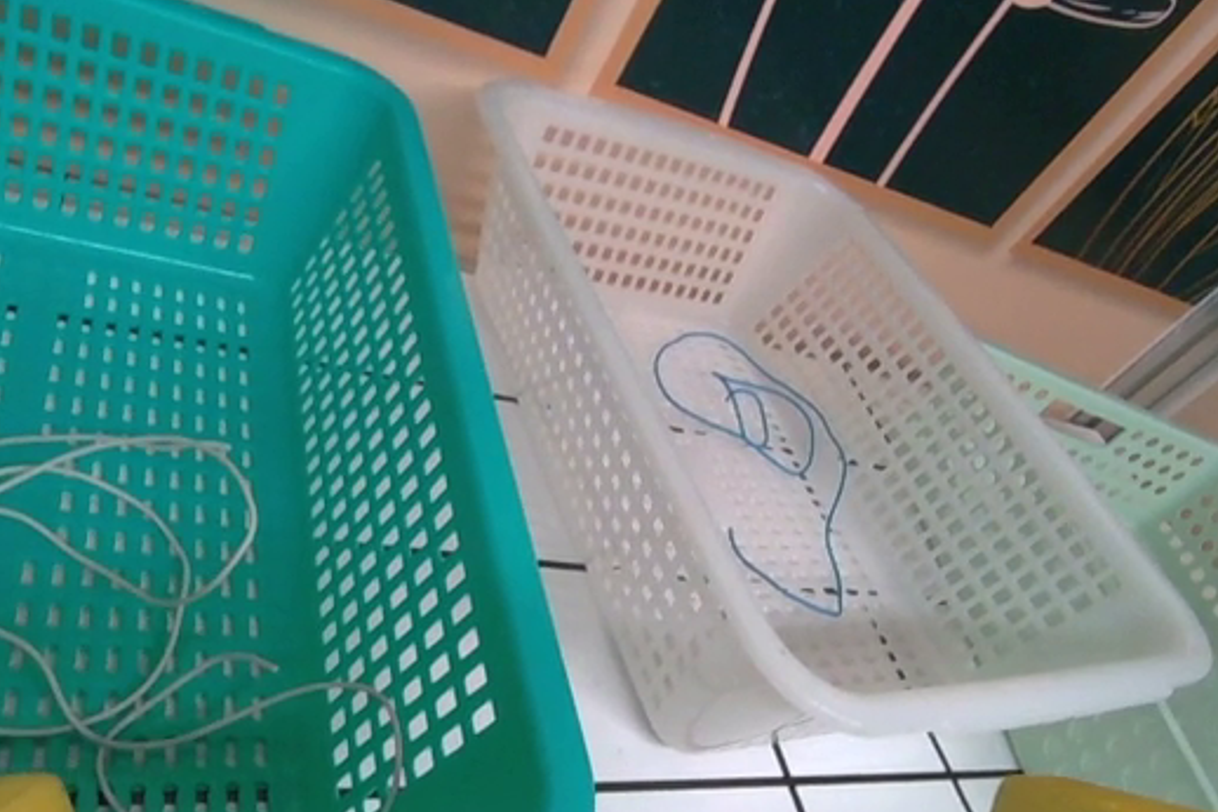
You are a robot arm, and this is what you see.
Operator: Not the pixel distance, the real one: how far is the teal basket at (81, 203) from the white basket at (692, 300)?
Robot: 13.8 inches.
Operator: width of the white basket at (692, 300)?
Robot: 12.1 inches.
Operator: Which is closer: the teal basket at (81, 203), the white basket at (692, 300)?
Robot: The teal basket.
